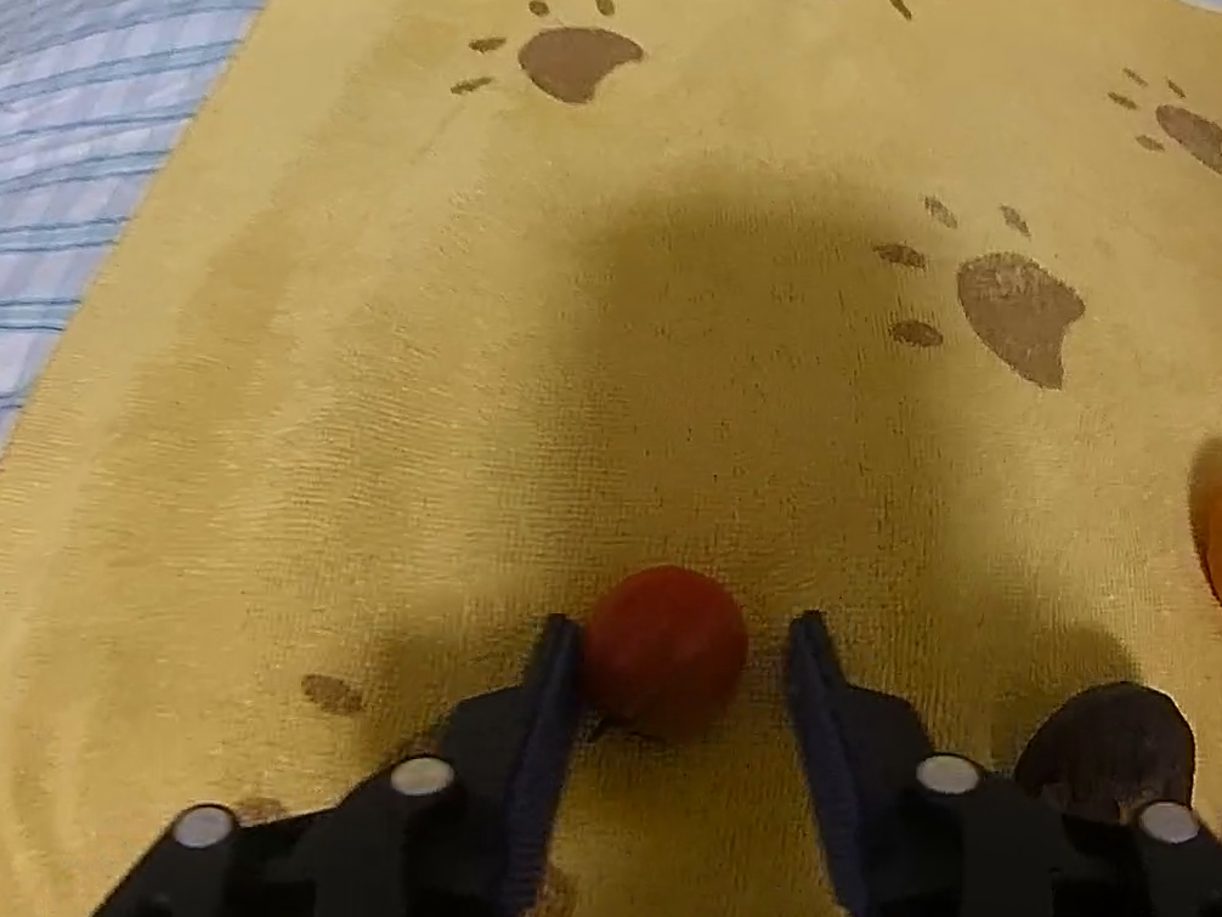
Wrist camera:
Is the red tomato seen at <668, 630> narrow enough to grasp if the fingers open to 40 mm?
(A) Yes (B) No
A

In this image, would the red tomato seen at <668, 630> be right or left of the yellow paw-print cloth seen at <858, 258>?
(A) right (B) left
B

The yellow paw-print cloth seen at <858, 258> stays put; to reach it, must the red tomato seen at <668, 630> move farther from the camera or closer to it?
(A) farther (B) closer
A

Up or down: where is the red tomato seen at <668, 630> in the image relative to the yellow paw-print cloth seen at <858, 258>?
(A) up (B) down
B

